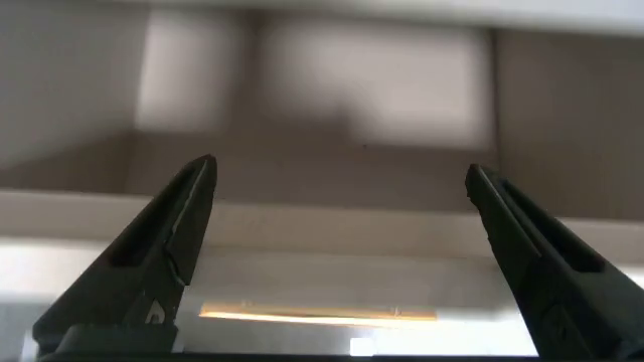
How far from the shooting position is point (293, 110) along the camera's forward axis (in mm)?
326
